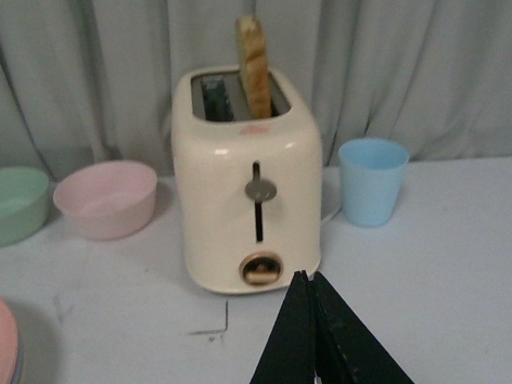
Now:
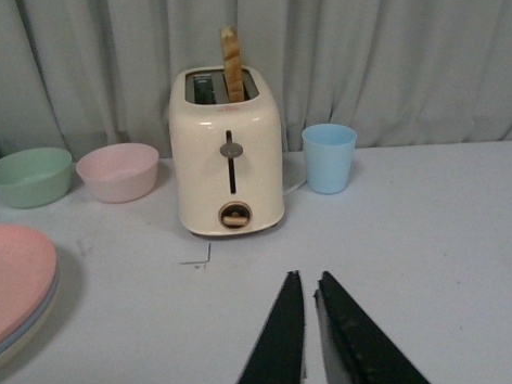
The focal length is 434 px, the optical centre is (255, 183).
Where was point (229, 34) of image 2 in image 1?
[251, 27]
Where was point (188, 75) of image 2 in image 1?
[194, 79]
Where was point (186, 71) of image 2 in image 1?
[191, 72]
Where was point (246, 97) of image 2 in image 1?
[273, 111]
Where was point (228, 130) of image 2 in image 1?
[255, 162]
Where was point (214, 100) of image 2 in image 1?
[229, 113]
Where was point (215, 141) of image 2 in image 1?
[236, 175]
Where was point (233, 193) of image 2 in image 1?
[260, 242]
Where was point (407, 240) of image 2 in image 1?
[482, 295]
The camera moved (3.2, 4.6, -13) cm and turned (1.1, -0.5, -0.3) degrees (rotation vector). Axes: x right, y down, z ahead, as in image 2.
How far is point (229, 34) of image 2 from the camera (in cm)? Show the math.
Same point in image 1: (251, 27)
Lens distortion: small
Corrected for the turn = (251, 27) rotated by (-1.1, 0.5, 0.3) degrees = (256, 36)
Shift in x = 256 - 229 = 27 px
Pixels from centre = 256 - 255 = 1 px
Depth = (focal length * move right - pixels from centre * move ahead) / shift = (434 * 3.2 - 1 * (-13)) / 27 = (1388.8 - (-13)) / 27 = 1401.8 / 27 = 51.9 cm
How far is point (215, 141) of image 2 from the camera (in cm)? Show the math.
Same point in image 1: (236, 175)
Lens distortion: small
Corrected for the turn = (236, 175) rotated by (-1.1, 0.5, 0.3) degrees = (240, 183)
Shift in y = 183 - 141 = 42 px
Pixels from centre = 183 - 183 = 0 px
Depth = (focal length * move down - pixels from centre * move ahead) / shift = (434 * 4.6 - 0 * (-13)) / 42 = (1996.4 - 0) / 42 = 1996.4 / 42 = 47.5 cm
